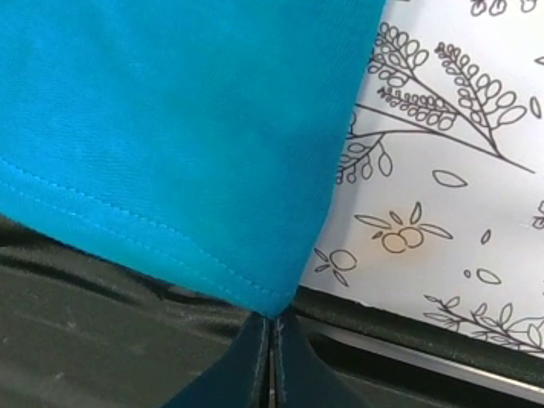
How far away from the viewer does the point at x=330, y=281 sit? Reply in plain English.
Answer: The range from the camera to the point at x=330, y=281 is 5.4 in.
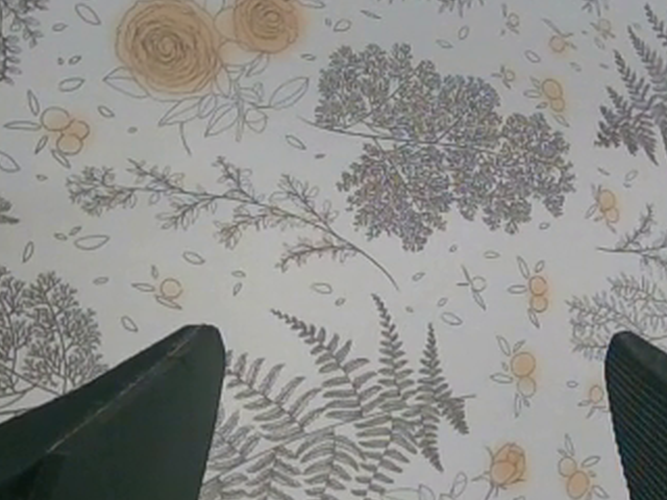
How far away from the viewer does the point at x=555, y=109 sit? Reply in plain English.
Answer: The range from the camera to the point at x=555, y=109 is 15.0 in.
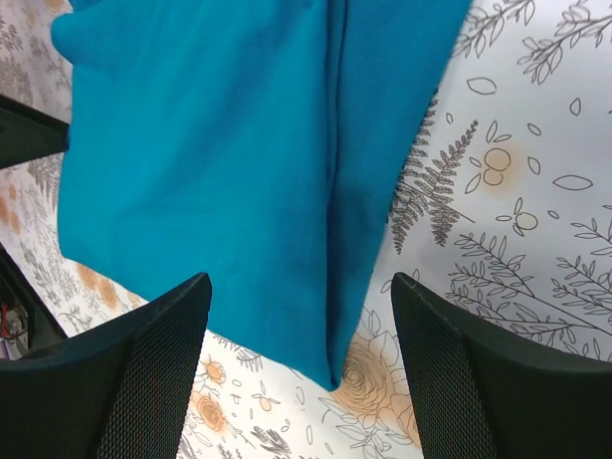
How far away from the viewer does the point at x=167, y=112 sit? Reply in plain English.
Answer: The range from the camera to the point at x=167, y=112 is 8.0 in.
